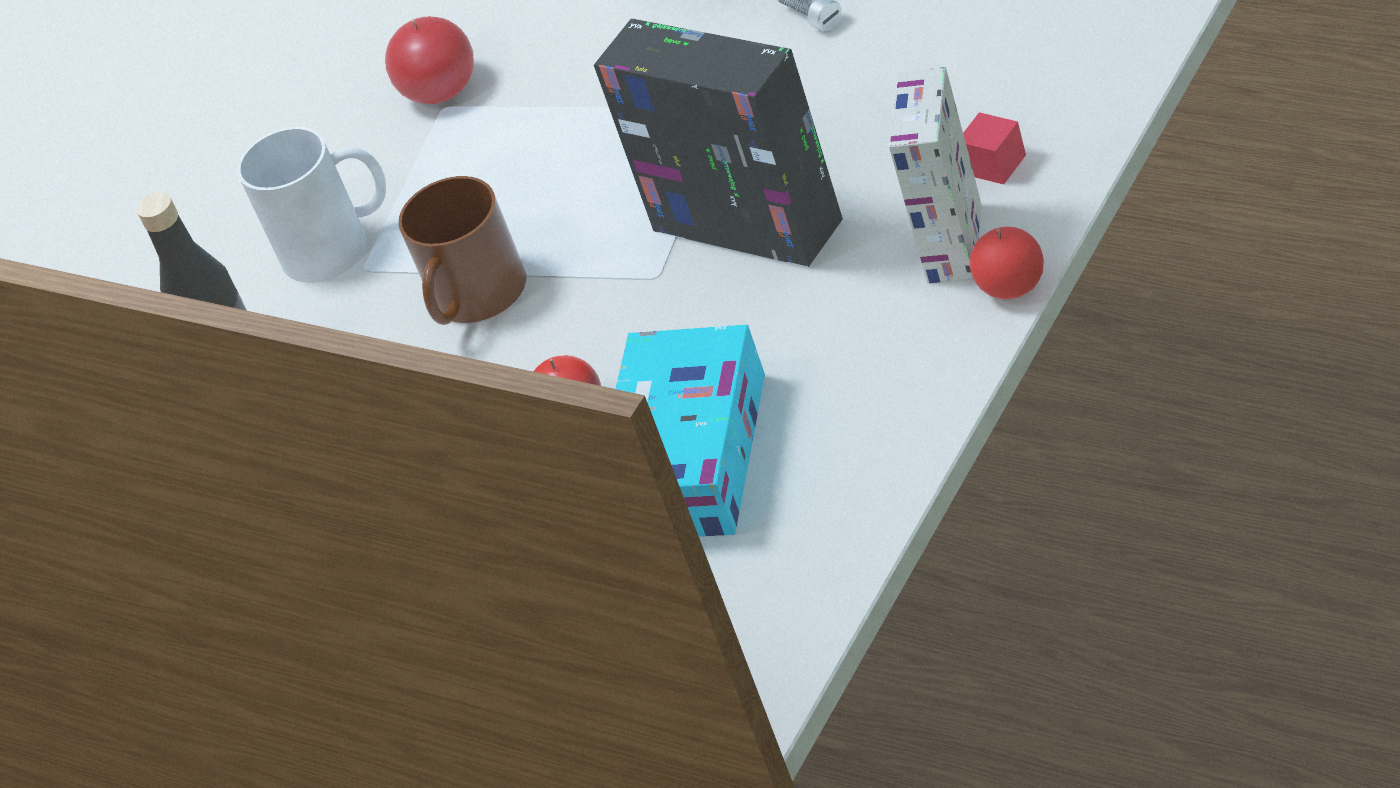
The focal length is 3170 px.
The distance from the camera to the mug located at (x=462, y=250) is 2.69m.
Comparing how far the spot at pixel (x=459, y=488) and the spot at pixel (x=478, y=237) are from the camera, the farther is the spot at pixel (x=478, y=237).
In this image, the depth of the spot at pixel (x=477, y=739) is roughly 2.47m.
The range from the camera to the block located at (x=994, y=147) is 2.67m.
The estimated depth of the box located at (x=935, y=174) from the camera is 2.54m.
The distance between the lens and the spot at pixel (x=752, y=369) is 2.57m.
